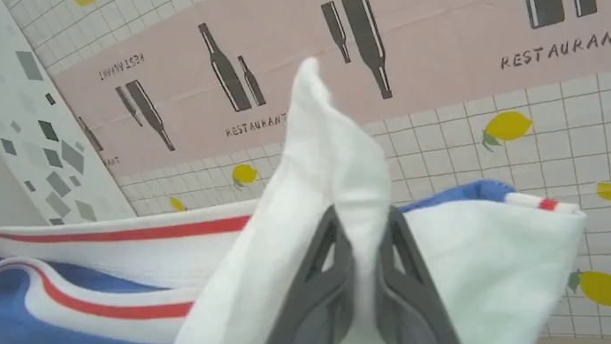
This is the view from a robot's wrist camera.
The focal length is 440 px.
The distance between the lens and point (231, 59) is 88.1 cm.
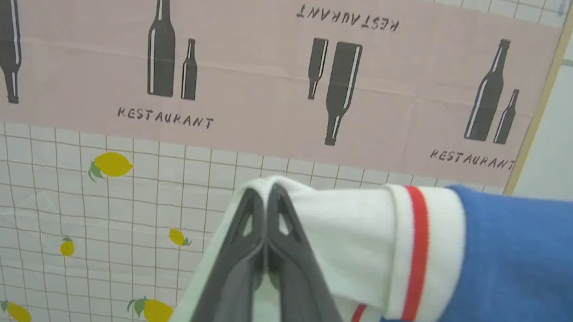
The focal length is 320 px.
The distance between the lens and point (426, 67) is 58.5 cm.
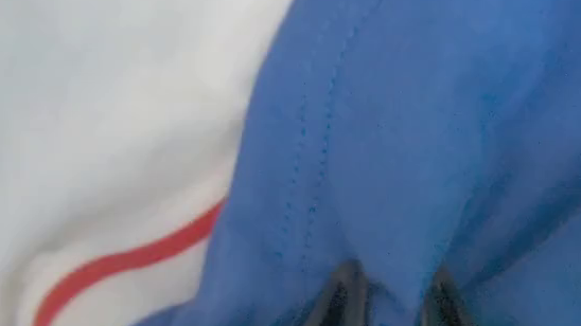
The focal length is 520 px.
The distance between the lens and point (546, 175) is 9.9 cm.
